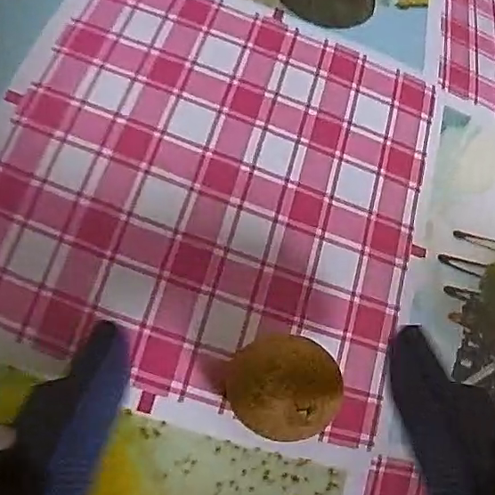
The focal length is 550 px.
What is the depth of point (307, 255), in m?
0.15
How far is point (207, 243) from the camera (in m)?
0.14
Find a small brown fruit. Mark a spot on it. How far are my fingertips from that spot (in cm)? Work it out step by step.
Where the fingertips would meet: pixel (252, 330), depth ≈ 13.1 cm
Small brown fruit: pixel (285, 385), depth ≈ 11.2 cm
Forward = object depth - fingertip depth = 11.2 - 13.1 = -1.9 cm
Right of the fingertips ≈ 0.7 cm
Down from the fingertips ≈ 0.8 cm
Distance = √(forward² + right² + down²) = √((-1.9)² + 0.7² + 0.8²) = 2.2 cm
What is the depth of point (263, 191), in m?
0.15
